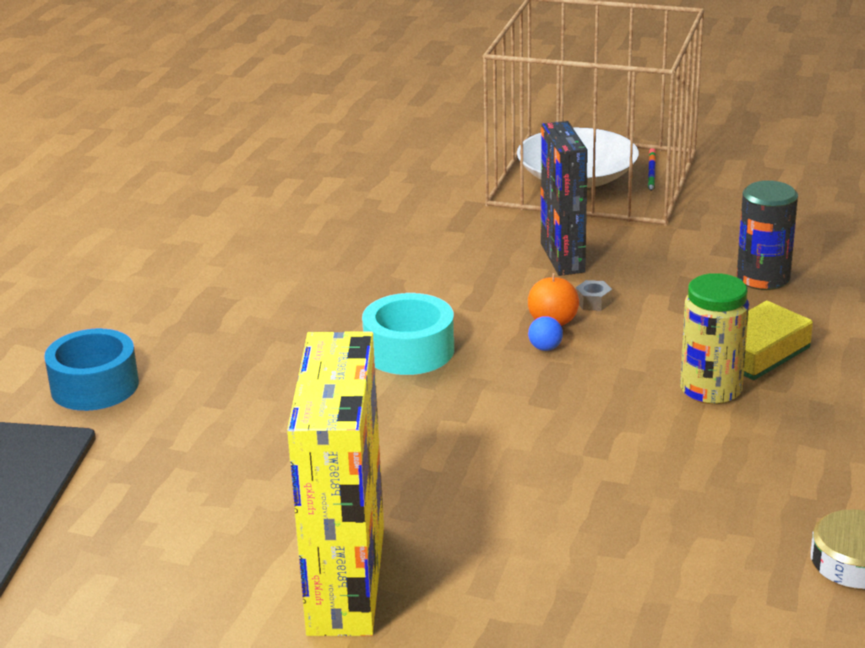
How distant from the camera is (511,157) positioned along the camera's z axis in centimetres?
235.1

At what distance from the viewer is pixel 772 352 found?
1815mm

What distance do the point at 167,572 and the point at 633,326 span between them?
0.66 m

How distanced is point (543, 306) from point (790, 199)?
327 millimetres

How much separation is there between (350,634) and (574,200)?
72.5 cm

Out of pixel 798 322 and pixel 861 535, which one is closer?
pixel 861 535

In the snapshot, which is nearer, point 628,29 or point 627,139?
point 627,139

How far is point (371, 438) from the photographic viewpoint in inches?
57.50

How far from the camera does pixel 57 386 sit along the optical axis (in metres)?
1.80

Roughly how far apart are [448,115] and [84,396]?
0.91m

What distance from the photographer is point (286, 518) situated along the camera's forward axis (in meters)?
1.62

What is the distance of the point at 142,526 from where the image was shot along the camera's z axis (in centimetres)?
161.5

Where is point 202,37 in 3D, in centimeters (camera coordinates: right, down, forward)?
(-40.3, -50.2, 282.4)

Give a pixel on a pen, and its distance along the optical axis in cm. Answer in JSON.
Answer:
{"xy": [651, 170], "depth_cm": 227.8}

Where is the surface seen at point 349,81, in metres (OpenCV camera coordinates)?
(-0.135, -0.395, 2.626)

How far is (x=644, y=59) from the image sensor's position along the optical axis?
2.67 m

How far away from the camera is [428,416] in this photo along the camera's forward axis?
1770 mm
